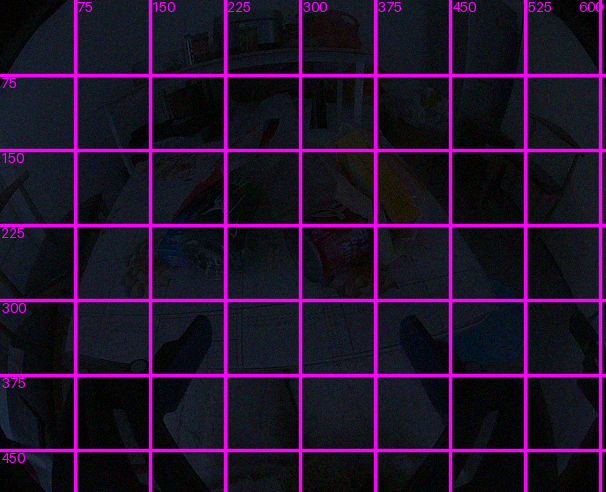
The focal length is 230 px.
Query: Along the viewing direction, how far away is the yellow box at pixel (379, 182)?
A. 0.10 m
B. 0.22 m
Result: B
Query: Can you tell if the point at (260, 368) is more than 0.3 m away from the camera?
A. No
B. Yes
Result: A
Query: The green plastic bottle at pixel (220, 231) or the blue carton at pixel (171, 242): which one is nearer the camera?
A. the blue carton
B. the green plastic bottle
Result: B
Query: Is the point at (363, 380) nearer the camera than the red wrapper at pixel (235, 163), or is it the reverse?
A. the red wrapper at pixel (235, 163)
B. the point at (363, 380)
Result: B
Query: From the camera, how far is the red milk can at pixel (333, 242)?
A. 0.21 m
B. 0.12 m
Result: A
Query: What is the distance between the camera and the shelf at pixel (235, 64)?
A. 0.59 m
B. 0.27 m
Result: A
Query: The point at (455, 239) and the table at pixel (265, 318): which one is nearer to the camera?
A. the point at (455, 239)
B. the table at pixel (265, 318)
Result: B
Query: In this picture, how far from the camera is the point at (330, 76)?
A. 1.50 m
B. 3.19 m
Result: A
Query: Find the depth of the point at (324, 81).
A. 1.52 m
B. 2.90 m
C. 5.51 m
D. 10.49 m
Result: A
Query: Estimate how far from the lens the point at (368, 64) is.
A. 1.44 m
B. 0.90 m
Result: A
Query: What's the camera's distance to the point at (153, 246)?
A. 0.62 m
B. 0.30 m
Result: B
